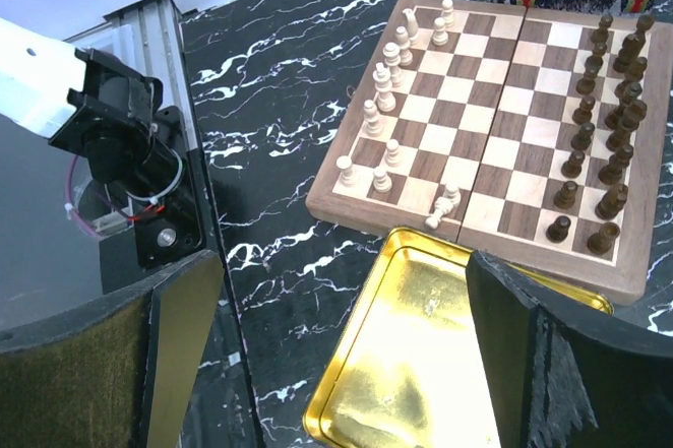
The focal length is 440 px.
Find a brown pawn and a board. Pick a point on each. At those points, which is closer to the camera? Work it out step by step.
Brown pawn: at (602, 240), depth ≈ 32.6 cm
Board: at (479, 123), depth ≈ 41.5 cm
Comparison: 32.6 < 41.5
Closer: brown pawn
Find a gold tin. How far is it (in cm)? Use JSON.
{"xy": [401, 396], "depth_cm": 34.2}
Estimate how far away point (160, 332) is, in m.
0.103
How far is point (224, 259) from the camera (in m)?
0.432
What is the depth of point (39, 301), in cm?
44.3
